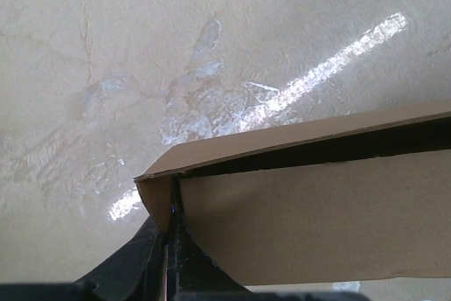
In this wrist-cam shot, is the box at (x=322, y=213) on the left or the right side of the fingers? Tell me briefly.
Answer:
The box at (x=322, y=213) lies to the gripper's right.
